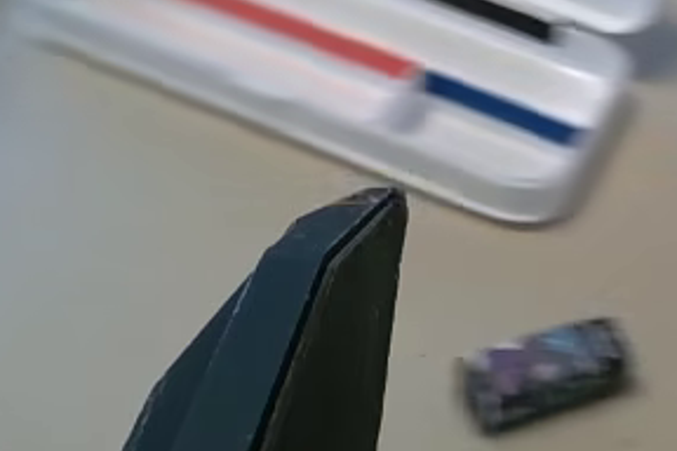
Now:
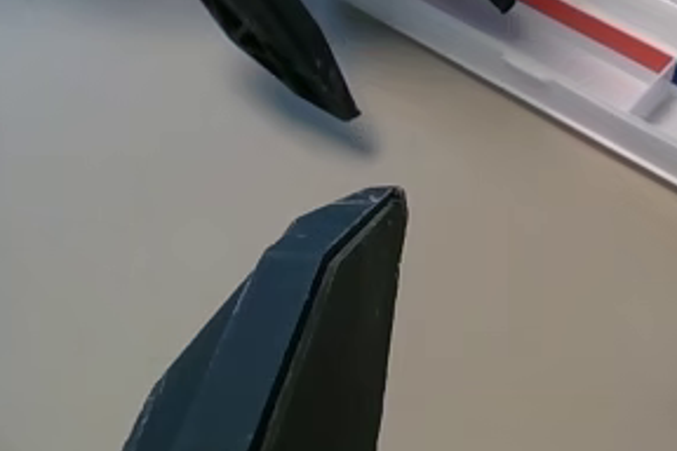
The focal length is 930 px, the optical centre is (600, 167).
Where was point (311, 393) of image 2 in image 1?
on the gripper
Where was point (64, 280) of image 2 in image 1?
out of view
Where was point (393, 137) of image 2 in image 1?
[107, 174]
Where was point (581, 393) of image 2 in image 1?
hidden
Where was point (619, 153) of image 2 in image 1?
[369, 167]
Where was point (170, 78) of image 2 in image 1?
out of view
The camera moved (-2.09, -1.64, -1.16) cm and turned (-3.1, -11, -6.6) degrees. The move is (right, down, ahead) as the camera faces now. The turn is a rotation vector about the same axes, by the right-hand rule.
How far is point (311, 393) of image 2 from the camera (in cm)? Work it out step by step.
In image 1: it moves with the camera, so can't triangulate
Depth by eye: about 8.8 cm
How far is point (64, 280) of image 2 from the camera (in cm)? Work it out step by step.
In image 1: out of view, so can't triangulate
Depth by eye: about 24.6 cm
